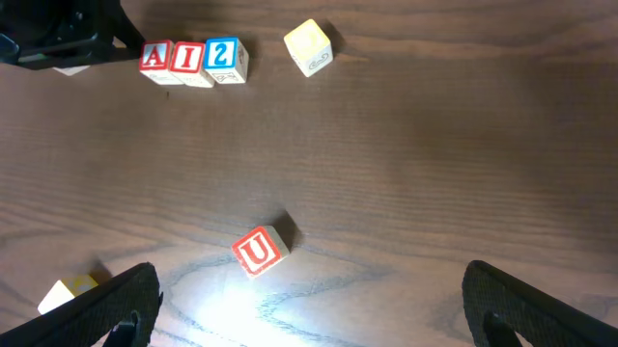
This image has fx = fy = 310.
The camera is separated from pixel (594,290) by 8.8 inches.
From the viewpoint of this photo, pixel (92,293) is 3.0 inches away.
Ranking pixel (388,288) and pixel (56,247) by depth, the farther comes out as pixel (56,247).
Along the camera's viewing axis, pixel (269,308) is 10.3 inches out.
